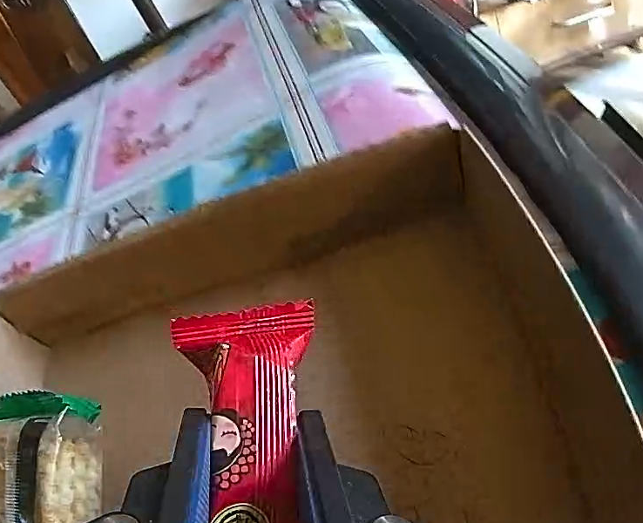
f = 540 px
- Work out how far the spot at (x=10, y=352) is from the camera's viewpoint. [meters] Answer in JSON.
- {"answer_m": 0.199}
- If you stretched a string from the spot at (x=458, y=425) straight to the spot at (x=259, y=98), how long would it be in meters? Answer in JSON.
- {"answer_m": 0.222}
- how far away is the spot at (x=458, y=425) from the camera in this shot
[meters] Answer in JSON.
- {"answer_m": 0.153}
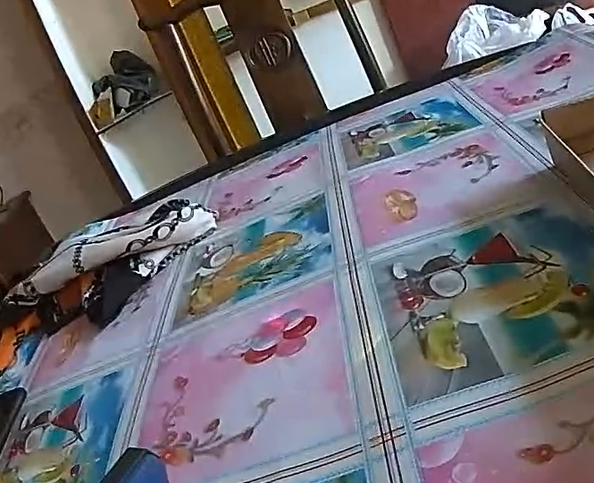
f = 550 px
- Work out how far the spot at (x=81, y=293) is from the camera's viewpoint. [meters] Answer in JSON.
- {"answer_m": 0.486}
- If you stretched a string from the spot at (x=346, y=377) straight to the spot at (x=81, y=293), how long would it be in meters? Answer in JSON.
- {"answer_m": 0.319}
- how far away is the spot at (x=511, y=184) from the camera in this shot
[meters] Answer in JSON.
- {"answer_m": 0.354}
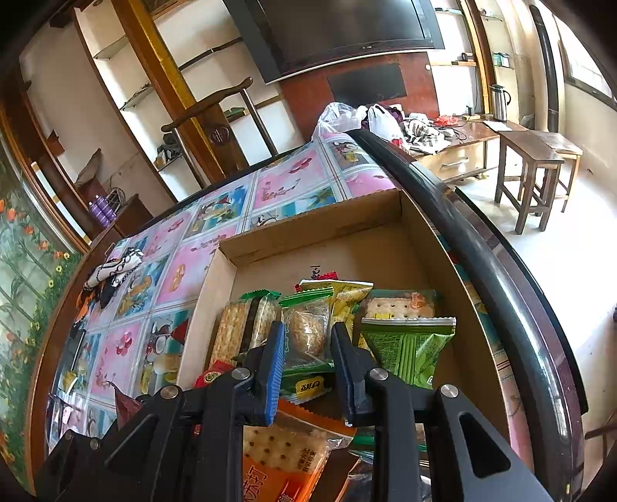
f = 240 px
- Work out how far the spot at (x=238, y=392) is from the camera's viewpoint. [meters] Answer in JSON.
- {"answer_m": 0.071}
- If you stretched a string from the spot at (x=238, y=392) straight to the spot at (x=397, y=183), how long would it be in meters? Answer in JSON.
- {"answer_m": 0.295}
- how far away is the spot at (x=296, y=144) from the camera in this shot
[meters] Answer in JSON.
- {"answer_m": 1.425}
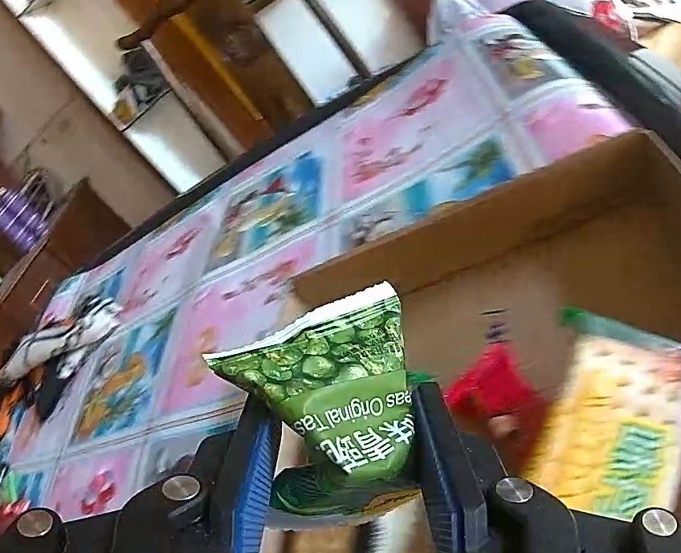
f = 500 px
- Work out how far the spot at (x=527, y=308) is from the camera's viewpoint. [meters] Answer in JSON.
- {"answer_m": 0.214}
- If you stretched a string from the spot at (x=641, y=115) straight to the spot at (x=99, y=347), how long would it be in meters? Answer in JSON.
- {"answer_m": 0.535}
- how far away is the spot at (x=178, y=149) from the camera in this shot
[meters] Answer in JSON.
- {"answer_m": 1.540}
